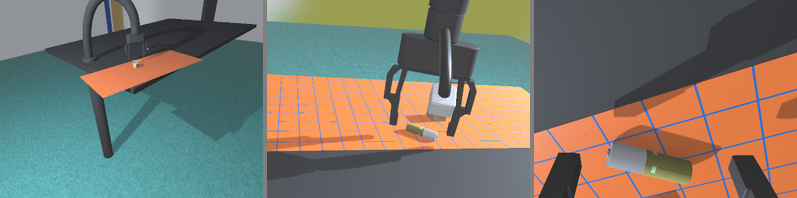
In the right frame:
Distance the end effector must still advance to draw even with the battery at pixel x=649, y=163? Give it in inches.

Along the gripper's pointing direction, the battery at pixel x=649, y=163 lies ahead of the fingertips by 0.3 in.

